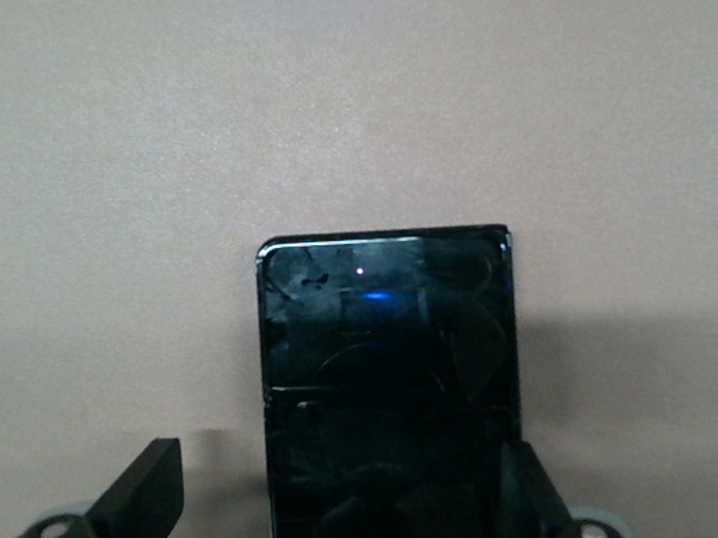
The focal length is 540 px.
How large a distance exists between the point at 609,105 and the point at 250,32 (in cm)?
11.0

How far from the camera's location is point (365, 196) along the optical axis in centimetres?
16.3

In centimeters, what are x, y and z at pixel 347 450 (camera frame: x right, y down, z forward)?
(-0.3, 5.1, 15.2)

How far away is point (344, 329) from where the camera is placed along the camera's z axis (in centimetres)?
15.2

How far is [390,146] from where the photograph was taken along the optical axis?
0.162m

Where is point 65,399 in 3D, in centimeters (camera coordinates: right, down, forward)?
(-9.1, 4.1, 17.2)

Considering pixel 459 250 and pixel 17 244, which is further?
pixel 17 244

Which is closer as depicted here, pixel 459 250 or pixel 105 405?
pixel 459 250

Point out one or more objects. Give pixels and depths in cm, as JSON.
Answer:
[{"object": "black slab", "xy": [386, 411], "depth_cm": 15.1}]

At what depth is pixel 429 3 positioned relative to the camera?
0.160 m

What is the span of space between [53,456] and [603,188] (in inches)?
7.35

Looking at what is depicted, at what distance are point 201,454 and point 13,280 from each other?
8.0cm

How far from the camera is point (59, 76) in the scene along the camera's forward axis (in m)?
0.170

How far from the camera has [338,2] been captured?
0.532 ft

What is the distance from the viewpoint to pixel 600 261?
0.516 ft

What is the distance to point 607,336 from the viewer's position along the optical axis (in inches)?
6.20

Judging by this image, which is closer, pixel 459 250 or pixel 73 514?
pixel 459 250

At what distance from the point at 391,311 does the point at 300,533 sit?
68 mm
